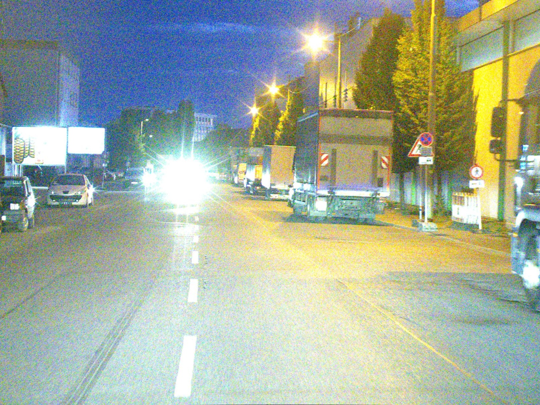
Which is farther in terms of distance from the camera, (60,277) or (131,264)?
(131,264)

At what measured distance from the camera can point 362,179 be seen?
128 ft

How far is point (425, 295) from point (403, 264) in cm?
510

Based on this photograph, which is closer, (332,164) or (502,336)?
(502,336)

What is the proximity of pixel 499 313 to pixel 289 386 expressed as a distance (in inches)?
206

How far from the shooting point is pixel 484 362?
9.66 metres

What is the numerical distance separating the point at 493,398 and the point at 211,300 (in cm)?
647

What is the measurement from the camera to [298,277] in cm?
1723

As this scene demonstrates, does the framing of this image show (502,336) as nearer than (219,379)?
No

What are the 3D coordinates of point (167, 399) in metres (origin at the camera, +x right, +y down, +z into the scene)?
(-0.71, 1.35, 8.03)

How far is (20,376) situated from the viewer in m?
8.83

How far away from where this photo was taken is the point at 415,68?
44080 millimetres

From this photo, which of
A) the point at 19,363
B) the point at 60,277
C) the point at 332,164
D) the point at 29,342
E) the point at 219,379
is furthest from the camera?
the point at 332,164

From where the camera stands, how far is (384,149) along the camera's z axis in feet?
129

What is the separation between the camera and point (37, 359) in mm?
9656

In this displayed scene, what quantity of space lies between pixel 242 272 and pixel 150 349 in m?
7.79

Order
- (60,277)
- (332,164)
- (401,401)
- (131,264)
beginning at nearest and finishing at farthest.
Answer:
(401,401) < (60,277) < (131,264) < (332,164)

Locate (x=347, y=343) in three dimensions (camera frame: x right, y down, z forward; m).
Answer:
(0.72, 1.30, 10.70)

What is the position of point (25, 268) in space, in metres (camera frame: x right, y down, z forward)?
(-3.86, 1.04, 18.33)

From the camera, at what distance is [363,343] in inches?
422

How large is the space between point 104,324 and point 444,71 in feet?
97.7

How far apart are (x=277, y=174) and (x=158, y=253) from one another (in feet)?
160

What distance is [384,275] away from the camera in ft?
58.9
